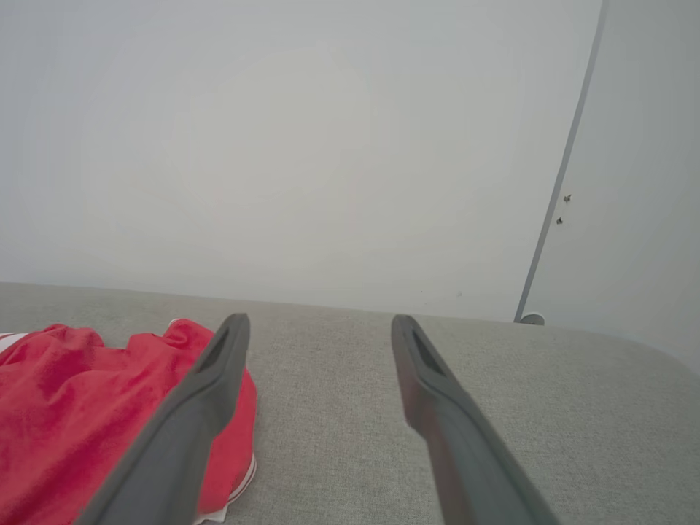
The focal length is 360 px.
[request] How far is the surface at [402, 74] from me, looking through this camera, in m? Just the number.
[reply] 0.503
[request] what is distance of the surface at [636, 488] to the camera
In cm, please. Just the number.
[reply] 25.8
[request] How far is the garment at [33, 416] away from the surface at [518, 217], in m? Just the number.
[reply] 0.604
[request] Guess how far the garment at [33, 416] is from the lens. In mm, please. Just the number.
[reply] 194
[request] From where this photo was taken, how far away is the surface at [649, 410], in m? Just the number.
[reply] 0.334
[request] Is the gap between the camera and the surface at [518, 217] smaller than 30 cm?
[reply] No
